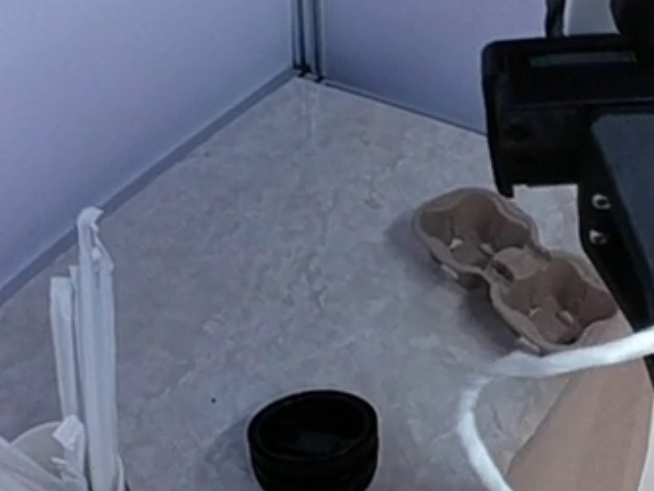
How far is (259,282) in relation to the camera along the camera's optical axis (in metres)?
0.64

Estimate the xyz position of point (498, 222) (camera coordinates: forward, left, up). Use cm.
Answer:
(63.3, -16.0, 2.2)

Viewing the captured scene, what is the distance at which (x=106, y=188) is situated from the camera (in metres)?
0.76

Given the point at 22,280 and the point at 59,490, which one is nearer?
the point at 59,490

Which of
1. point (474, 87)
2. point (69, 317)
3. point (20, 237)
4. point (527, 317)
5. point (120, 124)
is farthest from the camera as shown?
point (474, 87)

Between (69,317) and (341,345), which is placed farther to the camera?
(341,345)

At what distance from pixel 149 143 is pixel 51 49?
0.19 m

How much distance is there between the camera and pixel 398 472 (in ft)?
1.60

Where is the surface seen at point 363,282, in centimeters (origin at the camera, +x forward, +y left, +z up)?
(63.5, -3.3, -3.4)

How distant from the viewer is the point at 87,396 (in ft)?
1.20

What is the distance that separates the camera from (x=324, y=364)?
56.6cm

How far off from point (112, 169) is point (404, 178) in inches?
12.94

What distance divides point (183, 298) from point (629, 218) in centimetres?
52.4

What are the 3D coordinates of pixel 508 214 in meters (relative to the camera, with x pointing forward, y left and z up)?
(0.632, -0.169, 0.030)

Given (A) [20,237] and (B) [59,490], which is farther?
(A) [20,237]

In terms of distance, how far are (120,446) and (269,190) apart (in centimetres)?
32.9

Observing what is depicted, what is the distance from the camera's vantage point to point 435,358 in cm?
56.3

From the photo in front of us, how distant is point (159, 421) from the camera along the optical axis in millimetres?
532

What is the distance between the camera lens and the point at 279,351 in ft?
1.91

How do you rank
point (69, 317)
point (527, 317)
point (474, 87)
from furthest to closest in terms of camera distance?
point (474, 87) → point (527, 317) → point (69, 317)

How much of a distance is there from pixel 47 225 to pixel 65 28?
8.17 inches

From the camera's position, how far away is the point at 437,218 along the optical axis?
0.64 m

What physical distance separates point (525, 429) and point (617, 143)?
15.47 inches
